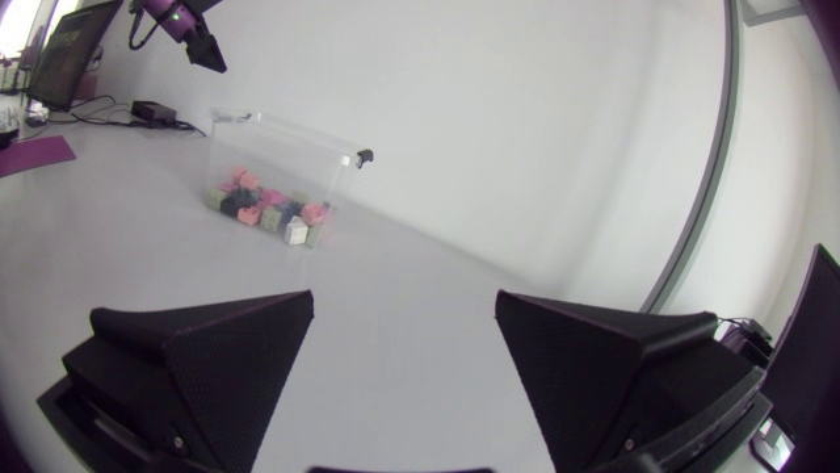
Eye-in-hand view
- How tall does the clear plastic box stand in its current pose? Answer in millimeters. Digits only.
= 179
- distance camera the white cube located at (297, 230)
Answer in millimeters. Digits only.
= 469
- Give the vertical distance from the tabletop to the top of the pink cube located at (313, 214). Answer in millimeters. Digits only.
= 82
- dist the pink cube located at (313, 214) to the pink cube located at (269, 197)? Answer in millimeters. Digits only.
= 79
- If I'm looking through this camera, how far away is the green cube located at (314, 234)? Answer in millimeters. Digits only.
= 482
